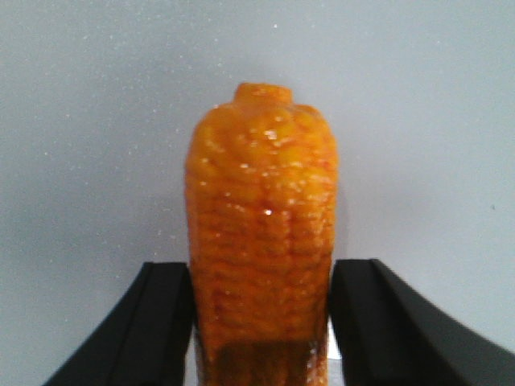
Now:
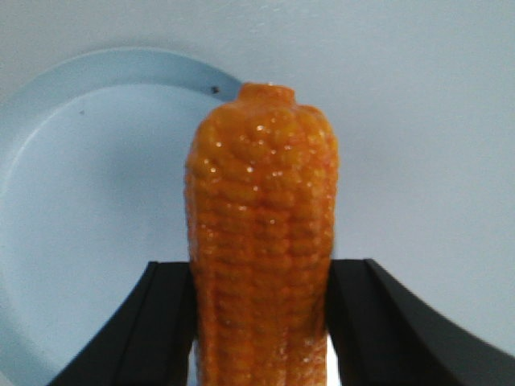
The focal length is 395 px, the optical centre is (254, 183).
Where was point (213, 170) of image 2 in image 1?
moved
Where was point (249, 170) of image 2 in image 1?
moved
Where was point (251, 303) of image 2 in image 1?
moved
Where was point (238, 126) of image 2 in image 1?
moved
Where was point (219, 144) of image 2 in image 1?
moved
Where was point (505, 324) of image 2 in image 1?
[33, 202]
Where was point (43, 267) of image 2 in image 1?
out of view
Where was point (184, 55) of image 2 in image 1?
out of view
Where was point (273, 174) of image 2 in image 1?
moved
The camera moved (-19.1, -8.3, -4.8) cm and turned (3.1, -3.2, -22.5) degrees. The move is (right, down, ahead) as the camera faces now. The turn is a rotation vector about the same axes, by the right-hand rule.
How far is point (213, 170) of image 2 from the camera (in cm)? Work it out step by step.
In image 1: it moved, so can't triangulate
Depth ≈ 9.6 cm
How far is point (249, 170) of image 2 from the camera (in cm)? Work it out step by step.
In image 1: it moved, so can't triangulate
Depth ≈ 9.4 cm
